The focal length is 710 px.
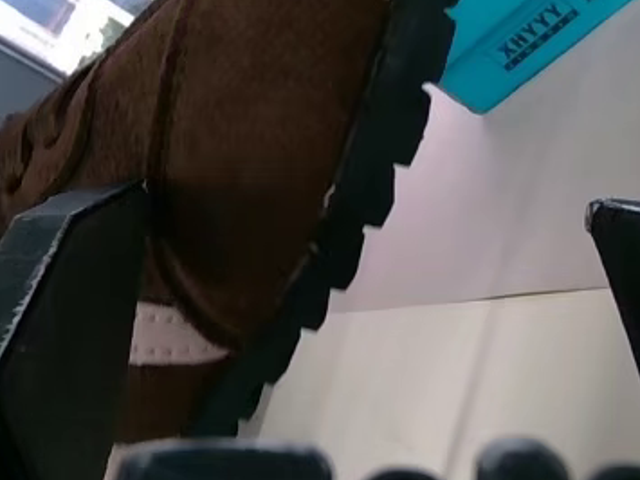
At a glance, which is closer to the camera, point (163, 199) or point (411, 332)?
point (163, 199)

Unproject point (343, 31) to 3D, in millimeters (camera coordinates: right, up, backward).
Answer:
(3, 30, -102)

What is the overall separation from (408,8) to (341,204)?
0.100 feet

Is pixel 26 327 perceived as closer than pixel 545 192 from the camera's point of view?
Yes

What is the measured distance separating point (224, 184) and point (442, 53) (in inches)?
1.51

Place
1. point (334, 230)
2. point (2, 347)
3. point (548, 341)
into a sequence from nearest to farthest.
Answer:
point (2, 347) < point (334, 230) < point (548, 341)

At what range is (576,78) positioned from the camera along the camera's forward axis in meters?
0.392

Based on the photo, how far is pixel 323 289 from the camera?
0.377 feet

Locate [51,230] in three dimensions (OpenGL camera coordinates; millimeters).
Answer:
(-27, 1, -73)

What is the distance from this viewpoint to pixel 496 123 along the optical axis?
43.8cm

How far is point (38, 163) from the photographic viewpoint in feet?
0.431

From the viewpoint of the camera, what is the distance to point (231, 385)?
0.121m

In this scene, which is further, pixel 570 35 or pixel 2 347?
pixel 570 35

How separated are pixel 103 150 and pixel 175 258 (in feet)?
0.080

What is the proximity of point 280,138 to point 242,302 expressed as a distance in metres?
0.027

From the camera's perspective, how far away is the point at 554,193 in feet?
1.198

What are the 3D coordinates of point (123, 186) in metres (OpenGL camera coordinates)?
(-0.025, 0.007, -0.090)

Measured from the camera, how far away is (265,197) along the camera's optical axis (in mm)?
108

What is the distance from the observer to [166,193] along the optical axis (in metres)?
0.113

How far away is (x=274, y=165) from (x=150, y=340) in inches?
1.42

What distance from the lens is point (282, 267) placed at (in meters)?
0.111

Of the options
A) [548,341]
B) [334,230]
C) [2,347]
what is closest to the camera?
[2,347]
